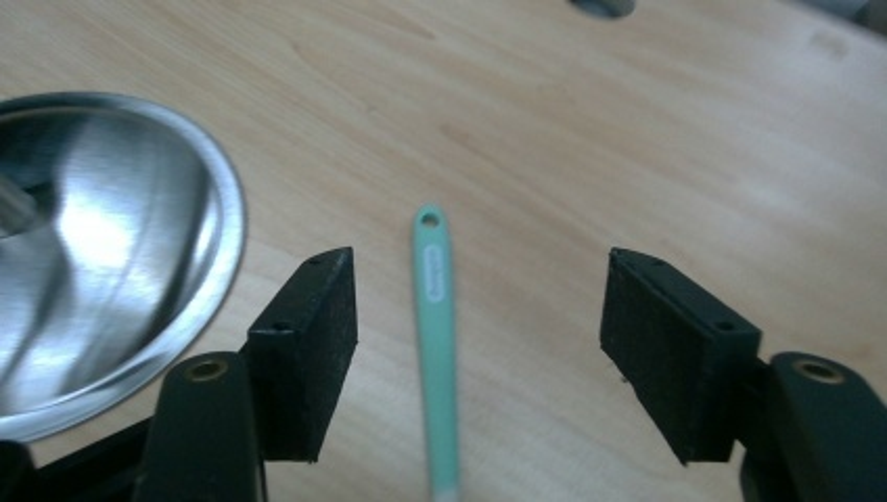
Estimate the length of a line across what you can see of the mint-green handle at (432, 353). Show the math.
True size ≈ 1.3 cm
Edge pixels: (419, 354), (454, 352)
Apparent size = √((454 − 419)² + (354 − 352)²) = 35 px
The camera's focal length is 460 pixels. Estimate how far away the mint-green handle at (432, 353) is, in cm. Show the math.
Distance from the camera = focal length × true size / apparent size = 460 × 1.3 / 35 = 17.1 cm
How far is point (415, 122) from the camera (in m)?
0.221
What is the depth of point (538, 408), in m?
0.168
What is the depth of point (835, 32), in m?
0.301
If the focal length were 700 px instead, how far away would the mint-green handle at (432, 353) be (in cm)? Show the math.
Distance from the camera = focal length × true size / apparent size = 700 × 1.3 / 35 = 26.0 cm
